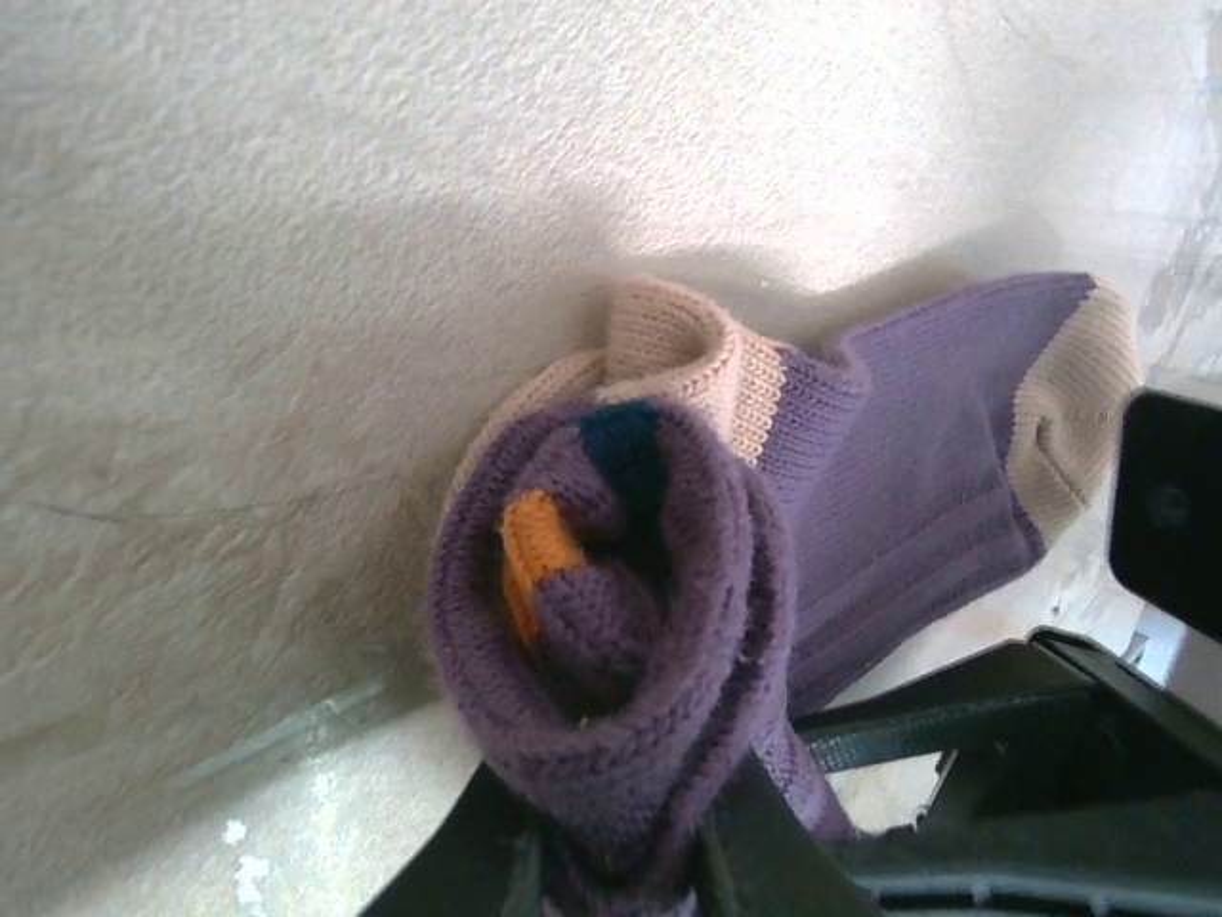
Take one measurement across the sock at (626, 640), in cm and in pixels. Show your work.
Actual size ≈ 4.6 cm
Opposite edges: (552, 407), (690, 842)
Size in pixels = sqrt((690 - 552)^2 + (842 - 407)^2) = 456 px
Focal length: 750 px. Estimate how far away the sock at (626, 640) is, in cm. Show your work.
Depth = focal length * actual size / size in pixels = 750 * 4.6 / 456 = 7.6 cm
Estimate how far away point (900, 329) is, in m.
0.135
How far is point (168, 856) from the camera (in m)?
0.081
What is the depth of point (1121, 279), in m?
0.235
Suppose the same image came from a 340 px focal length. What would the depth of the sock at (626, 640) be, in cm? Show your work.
Depth = focal length * actual size / size in pixels = 340 * 4.6 / 456 = 3.4 cm
